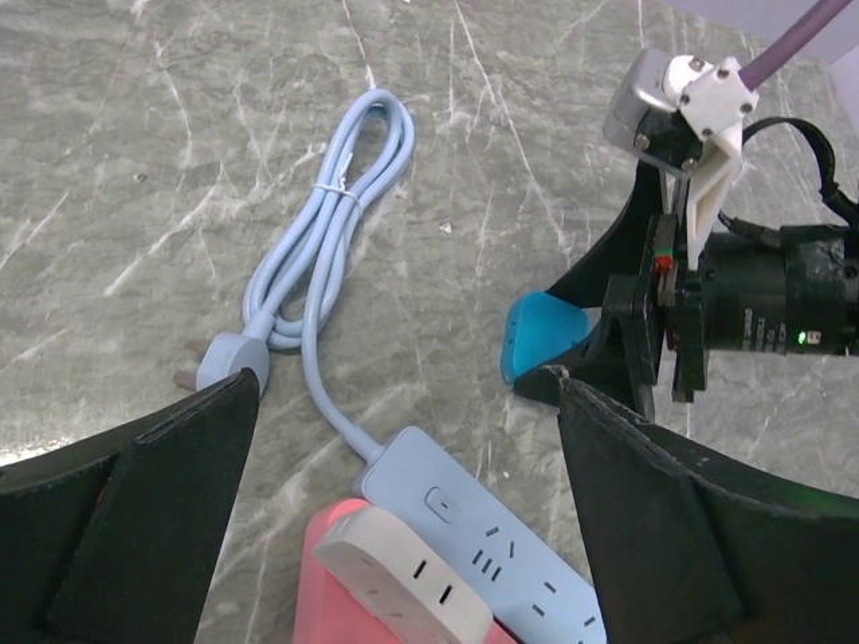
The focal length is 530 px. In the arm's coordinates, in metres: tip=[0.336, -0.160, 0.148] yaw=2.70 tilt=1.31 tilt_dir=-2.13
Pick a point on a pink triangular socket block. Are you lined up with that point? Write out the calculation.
Pink triangular socket block: pixel (329, 617)
Spot straight below the gripper: (307, 456)
Gap right in the image ≈ 0.009 m
Gap up in the image ≈ -0.068 m
Image right, in the arm's axes = (cos(yaw), sin(yaw)) = (cos(2.70), sin(2.70)) = (-0.904, 0.427)
Image up, in the arm's axes = (-sin(yaw), cos(yaw)) = (-0.427, -0.904)
Move = gap right · image right + gap up · image up = 0.009 · (-0.904, 0.427) + (-0.068) · (-0.427, -0.904) = (0.021, 0.065) m
New position = tip + move = (0.336, -0.160) + (0.021, 0.065) = (0.357, -0.095) m
Distance to move = √(0.021² + 0.065²) = 0.068 m
Lined up (within 0.02 m)? 0.068 ≥ 0.02, so no
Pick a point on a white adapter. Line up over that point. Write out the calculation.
White adapter: pixel (404, 584)
Spot straight below the gripper: (307, 456)
Gap right in the image ≈ 0.019 m
Gap up in the image ≈ -0.053 m
Image right, in the arm's axes = (cos(yaw), sin(yaw)) = (cos(2.70), sin(2.70)) = (-0.904, 0.427)
Image up, in the arm's axes = (-sin(yaw), cos(yaw)) = (-0.427, -0.904)
Move = gap right · image right + gap up · image up = 0.019 · (-0.904, 0.427) + (-0.053) · (-0.427, -0.904) = (0.005, 0.056) m
New position = tip + move = (0.336, -0.160) + (0.005, 0.056) = (0.341, -0.104) m
Distance to move = √(0.005² + 0.056²) = 0.056 m
Already lined up (within 0.02 m)? 0.056 ≥ 0.02, so no
